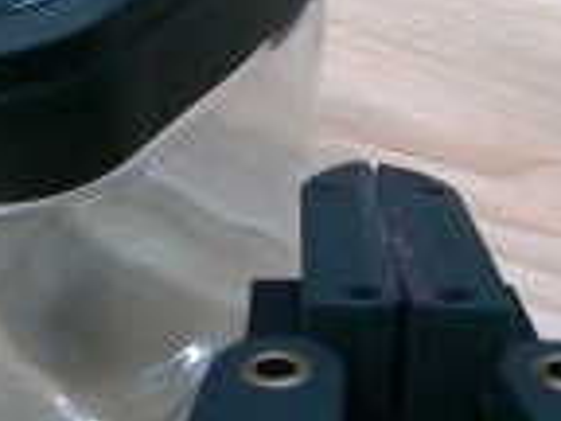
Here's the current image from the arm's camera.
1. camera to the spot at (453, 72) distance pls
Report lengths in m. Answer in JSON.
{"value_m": 0.226}
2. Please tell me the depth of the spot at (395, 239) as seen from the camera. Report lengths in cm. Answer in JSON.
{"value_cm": 9.2}
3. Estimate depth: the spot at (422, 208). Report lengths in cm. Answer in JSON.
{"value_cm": 10.1}
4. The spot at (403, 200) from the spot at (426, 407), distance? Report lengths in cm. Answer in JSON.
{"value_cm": 3.1}
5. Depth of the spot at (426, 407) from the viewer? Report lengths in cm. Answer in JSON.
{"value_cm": 8.0}
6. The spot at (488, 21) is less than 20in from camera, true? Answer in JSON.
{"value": true}
